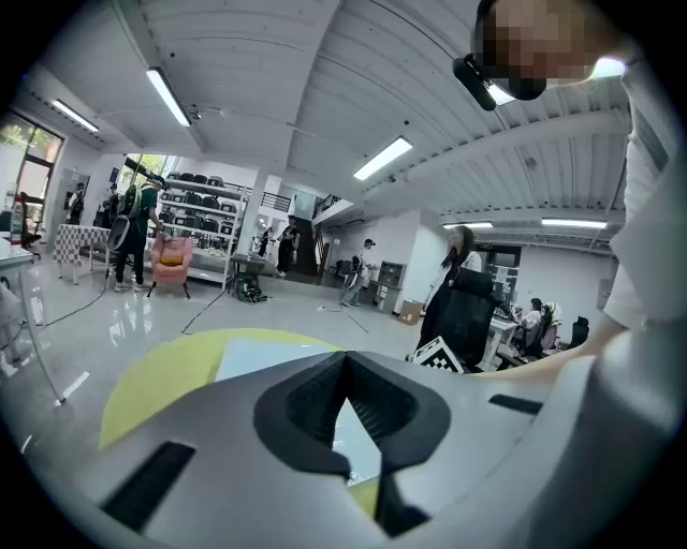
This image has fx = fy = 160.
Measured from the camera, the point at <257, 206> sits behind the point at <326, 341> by 1.1 meters.
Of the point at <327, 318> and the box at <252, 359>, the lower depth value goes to the box at <252, 359>.
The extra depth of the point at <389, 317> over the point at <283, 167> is 0.7 meters.
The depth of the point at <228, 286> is 2.8 meters.
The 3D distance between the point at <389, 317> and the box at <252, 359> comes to 3.7 meters.
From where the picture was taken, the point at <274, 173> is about 3.1 meters away.
